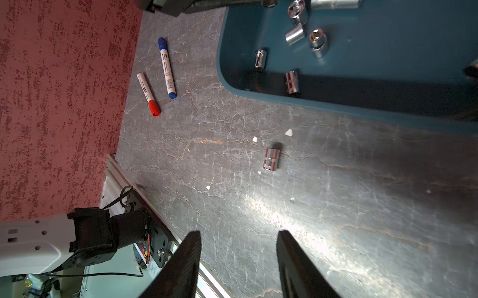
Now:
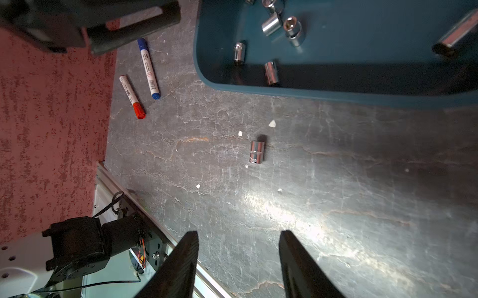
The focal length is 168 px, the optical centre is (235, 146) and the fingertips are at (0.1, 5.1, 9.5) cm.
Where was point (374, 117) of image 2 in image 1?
[396, 135]
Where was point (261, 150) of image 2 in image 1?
[276, 158]
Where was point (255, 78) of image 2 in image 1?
[274, 86]
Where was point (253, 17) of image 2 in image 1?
[276, 26]
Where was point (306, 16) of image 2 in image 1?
[331, 29]
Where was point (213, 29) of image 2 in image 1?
[236, 35]
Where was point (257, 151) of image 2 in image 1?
[271, 158]
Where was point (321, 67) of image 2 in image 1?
[343, 80]
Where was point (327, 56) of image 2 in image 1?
[350, 70]
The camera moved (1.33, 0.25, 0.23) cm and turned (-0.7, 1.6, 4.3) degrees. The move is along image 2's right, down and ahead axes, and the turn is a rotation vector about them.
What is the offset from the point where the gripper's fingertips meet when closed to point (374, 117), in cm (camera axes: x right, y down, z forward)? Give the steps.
Same point in image 1: (396, 135)
Lens distortion: small
Corrected for the turn = (396, 135) rotated by (0.7, -1.6, -4.3) degrees = (386, 122)
Disparity in x = 386 − 374 = 12 px
Pixels from centre = 386 − 235 = 151 px
Depth = (focal length × move right − pixels from centre × move ahead) ÷ disparity = (168 × 1.33 − 151 × 0.23) ÷ 12 = (223.44 − 34.73) ÷ 12 = 188.71 ÷ 12 = 15.7 cm
Right of the camera ≈ 13.0 cm
Down from the camera ≈ -2.5 cm
From the fingertips = (right, down, depth) − fingertips = (13.0, -2.5, 15.7) − (0.1, 5.1, 9.5) = (12.9, -7.6, 6.2) cm
If I closed now, would that point be between the fingertips? no
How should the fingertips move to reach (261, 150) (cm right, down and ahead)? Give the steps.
Same point in image 1: (276, 158)
Lens distortion: small
Corrected for the turn = (276, 158) rotated by (0.7, -1.6, -4.3) degrees = (272, 153)
Disparity in x = 272 − 261 = 11 px
Pixels from centre = 272 − 235 = 37 px
Depth = (focal length × move right − pixels from centre × move ahead) ÷ disparity = (168 × 1.33 − 37 × 0.23) ÷ 11 = (223.44 − 8.51) ÷ 11 = 214.93 ÷ 11 = 19.5 cm
Right of the camera = (x − centre x) × depth ÷ focal length = (261 − 235) × 19.5 ÷ 168 = 3.0 cm
Down from the camera = (y − centre y) × depth ÷ focal length = (150 − 146) × 19.5 ÷ 168 = 0.5 cm
From the fingertips = (right, down, depth) − fingertips = (3.0, 0.5, 19.5) − (0.1, 5.1, 9.5) = (2.9, -4.6, 10.0) cm
If I closed now, would that point be between the fingertips? no
